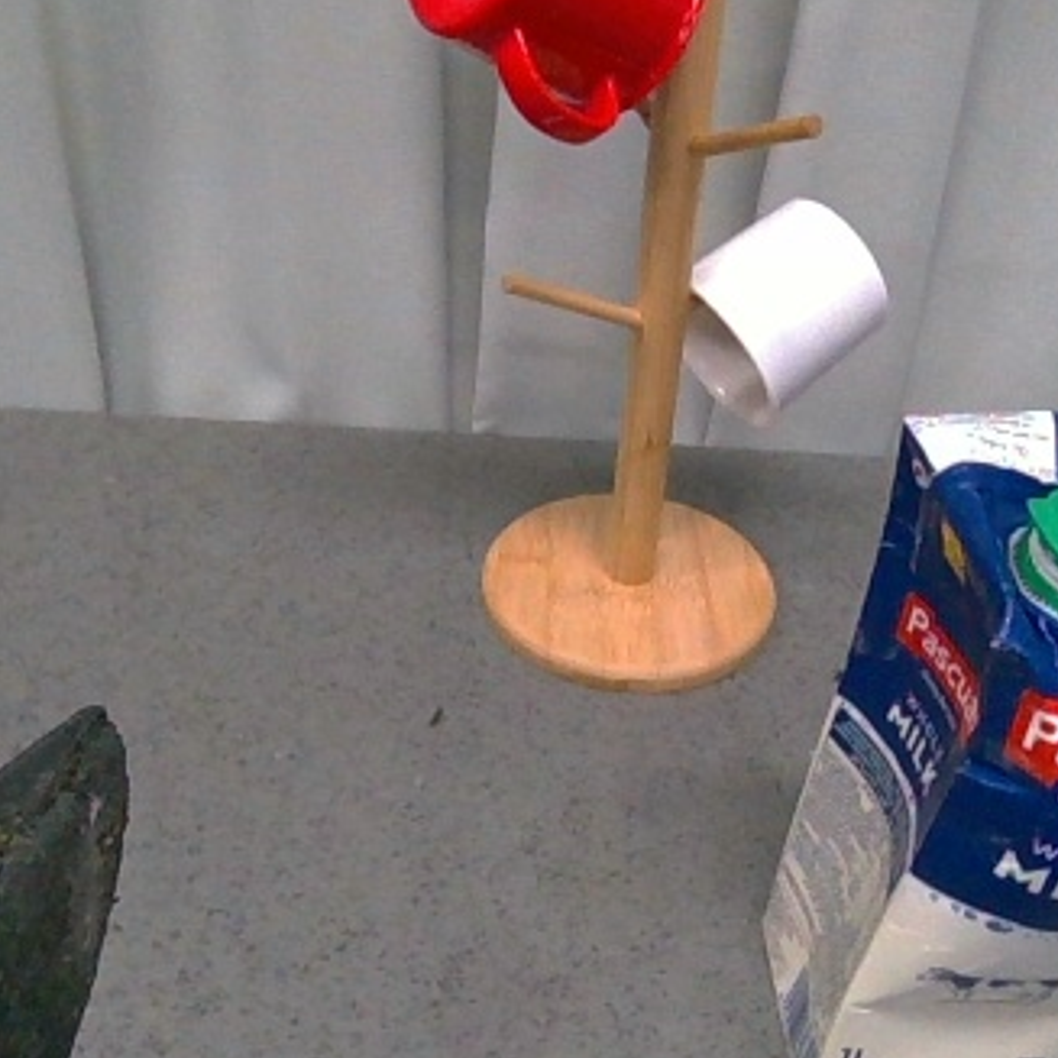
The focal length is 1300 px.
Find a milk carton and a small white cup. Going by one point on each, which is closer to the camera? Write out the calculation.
Milk carton: pixel (1036, 655), depth ~ 27.4 cm
Small white cup: pixel (791, 292), depth ~ 49.8 cm
Compare the depths: 27.4 < 49.8
Answer: milk carton
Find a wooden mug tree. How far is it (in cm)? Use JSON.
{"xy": [626, 590], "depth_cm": 57.1}
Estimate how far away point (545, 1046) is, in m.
0.394
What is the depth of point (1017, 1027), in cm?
35.4
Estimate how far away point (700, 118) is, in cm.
45.3
